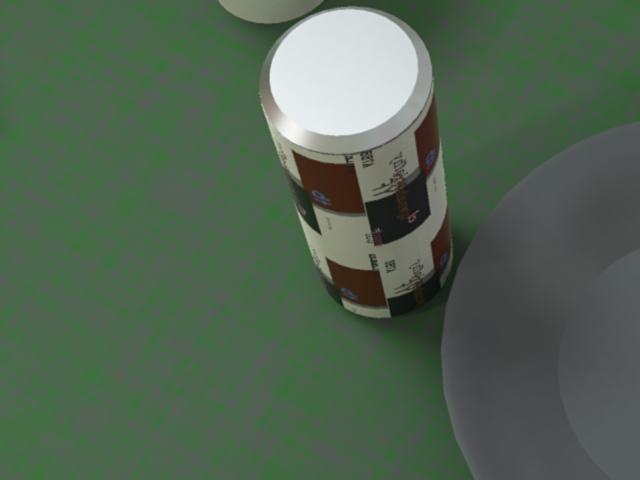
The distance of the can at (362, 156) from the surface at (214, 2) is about 21.6 cm.
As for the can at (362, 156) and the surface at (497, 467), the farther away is the surface at (497, 467).
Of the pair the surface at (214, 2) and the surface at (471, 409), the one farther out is the surface at (214, 2).
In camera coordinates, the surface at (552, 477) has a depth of 46.1 cm.
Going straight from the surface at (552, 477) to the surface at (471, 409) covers 3.6 cm.
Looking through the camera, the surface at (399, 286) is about 48.0 cm away.
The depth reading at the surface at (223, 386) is 50.6 cm.
